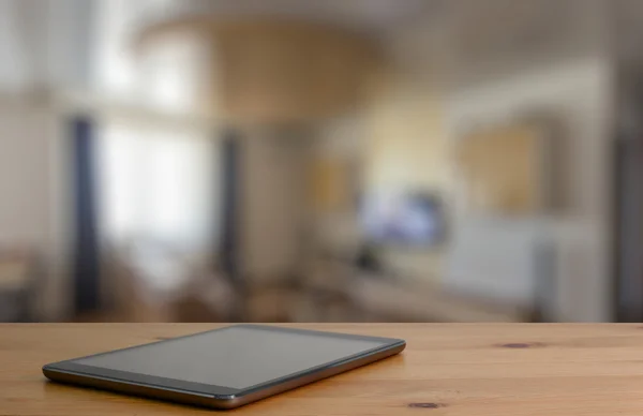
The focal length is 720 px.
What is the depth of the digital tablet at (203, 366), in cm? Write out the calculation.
Edge pixels: (44, 373), (405, 343)
Real size ~ 19.4 cm
Size in pixels = sqrt((405 - 44)**2 + (373 - 343)**2) = 362 px
Distance = focal length * real size / size in pixels = 720 * 19.4 / 362 = 38.6 cm
